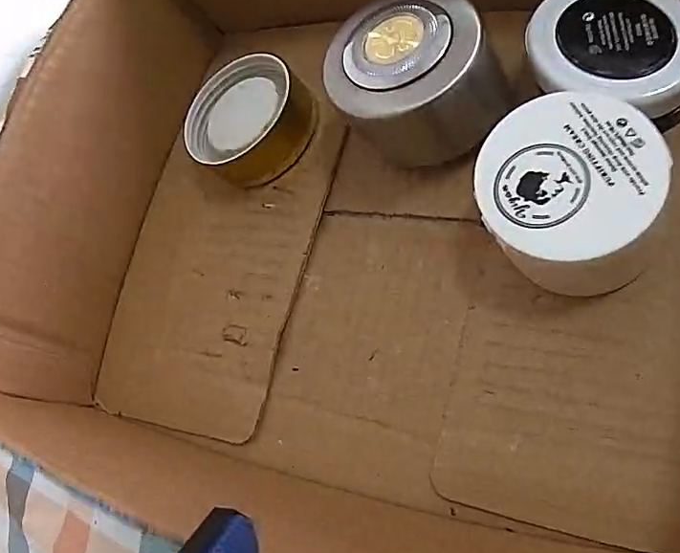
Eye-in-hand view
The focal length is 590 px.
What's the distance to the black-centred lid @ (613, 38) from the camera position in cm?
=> 19.8 centimeters
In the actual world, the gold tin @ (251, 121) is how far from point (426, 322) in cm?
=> 12.9 centimeters
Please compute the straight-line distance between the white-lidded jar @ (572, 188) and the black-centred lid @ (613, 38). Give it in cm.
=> 7.6 centimeters
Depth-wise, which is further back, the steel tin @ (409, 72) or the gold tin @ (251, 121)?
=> the gold tin
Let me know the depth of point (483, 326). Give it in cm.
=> 21.4 centimeters
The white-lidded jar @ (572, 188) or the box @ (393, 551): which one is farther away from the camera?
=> the white-lidded jar
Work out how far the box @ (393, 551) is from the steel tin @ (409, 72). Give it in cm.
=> 16.3 centimeters
